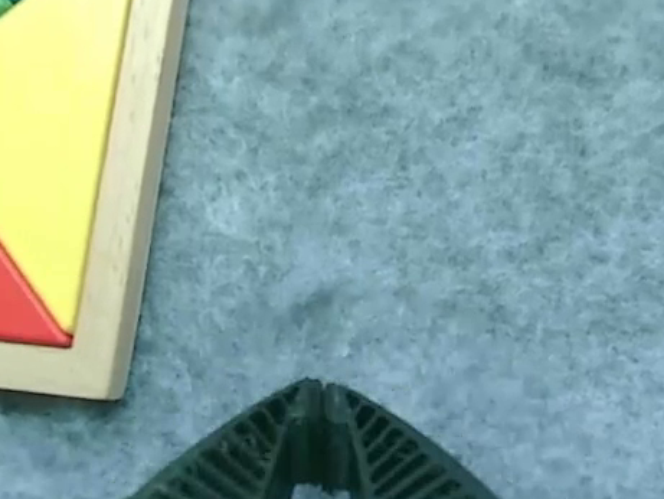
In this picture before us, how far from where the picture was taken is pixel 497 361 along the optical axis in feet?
0.43

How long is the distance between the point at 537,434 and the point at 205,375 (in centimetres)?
6.9

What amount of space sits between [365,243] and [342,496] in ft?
0.17

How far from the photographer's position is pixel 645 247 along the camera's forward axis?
0.428ft

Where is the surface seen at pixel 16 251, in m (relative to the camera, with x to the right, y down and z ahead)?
(-0.065, 0.001, 0.139)

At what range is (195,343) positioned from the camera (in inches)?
5.49

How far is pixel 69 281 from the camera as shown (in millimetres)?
136

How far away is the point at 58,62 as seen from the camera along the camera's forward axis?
5.73 inches

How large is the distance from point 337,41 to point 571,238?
67 millimetres

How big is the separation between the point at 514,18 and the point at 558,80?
0.66 inches

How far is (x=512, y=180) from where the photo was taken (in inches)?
5.38

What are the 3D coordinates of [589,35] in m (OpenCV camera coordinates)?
(0.055, -0.046, 0.140)

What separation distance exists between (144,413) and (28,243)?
0.04 meters

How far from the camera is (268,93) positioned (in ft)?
0.48

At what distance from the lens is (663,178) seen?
0.13 m

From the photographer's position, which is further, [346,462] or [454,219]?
[454,219]

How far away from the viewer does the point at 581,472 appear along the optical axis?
0.405 feet

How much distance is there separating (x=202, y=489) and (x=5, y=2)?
0.12 m

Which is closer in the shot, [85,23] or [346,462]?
[346,462]

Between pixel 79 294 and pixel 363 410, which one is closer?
pixel 363 410

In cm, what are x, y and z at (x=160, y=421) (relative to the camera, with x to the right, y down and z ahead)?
(-3.6, 3.6, 13.7)
